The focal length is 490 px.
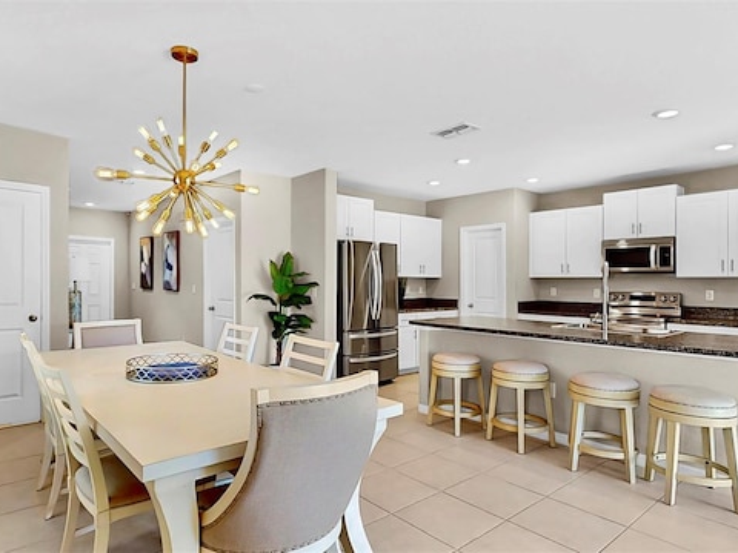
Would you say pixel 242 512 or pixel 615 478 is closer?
pixel 242 512

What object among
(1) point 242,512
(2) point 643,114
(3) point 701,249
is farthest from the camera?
(3) point 701,249

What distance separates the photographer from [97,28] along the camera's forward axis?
2.28m

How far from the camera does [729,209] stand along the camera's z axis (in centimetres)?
489

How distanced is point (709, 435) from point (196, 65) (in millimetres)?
3582

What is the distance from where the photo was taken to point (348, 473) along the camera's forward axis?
5.16 feet

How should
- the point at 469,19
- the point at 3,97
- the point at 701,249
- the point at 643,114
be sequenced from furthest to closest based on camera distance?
the point at 701,249, the point at 643,114, the point at 3,97, the point at 469,19

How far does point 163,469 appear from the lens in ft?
4.51

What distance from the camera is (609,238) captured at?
568cm

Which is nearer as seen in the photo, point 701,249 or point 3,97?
point 3,97

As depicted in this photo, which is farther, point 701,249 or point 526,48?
point 701,249

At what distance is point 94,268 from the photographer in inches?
316

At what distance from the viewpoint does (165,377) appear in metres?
2.33

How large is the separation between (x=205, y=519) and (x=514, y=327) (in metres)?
2.90

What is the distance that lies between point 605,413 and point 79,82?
4.05 meters

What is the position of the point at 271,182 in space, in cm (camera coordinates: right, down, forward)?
(-110, -106, 547)

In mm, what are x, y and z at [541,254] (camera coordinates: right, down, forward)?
(2141, -278, 6335)

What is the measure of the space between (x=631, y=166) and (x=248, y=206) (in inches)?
156

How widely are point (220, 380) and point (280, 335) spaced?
293 centimetres

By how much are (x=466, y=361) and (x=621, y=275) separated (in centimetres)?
307

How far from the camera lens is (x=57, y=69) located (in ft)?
8.88

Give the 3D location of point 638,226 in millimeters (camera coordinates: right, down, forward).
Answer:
(2844, -530, 5458)

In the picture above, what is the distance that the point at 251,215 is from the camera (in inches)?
208
